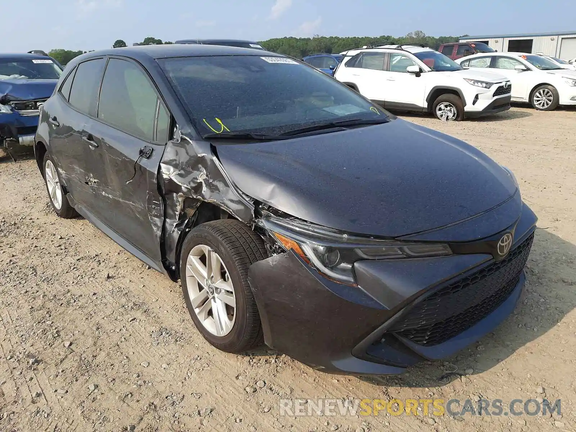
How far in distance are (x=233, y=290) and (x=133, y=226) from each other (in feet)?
4.05

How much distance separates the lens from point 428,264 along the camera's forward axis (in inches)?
83.7

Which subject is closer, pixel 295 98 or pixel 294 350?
pixel 294 350

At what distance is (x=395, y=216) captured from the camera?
221 centimetres

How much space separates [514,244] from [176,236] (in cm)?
194

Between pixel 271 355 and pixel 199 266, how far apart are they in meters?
0.67

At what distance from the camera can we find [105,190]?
3.56m

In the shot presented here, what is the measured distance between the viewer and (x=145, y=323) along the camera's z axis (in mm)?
3105

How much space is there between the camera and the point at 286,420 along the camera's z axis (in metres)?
2.28

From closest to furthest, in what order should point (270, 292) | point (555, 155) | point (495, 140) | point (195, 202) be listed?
point (270, 292) < point (195, 202) < point (555, 155) < point (495, 140)

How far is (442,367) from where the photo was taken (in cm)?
257

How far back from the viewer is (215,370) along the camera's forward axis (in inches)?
103

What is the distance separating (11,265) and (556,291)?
4271mm

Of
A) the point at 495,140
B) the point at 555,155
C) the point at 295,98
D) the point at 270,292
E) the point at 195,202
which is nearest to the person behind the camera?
the point at 270,292

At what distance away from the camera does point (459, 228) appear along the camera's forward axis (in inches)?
87.9

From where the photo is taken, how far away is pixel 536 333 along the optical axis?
2.82 m

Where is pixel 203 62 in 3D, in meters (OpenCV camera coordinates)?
(-0.61, -1.11, 3.39)

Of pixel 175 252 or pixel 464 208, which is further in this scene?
pixel 175 252

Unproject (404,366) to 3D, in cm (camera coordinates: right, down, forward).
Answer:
(54, 71, 221)

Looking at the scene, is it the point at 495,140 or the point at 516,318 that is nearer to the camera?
the point at 516,318

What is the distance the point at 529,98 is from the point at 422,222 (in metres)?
11.9

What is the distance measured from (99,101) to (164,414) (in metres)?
2.47

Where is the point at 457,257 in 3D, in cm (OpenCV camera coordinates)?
(79, 19, 218)
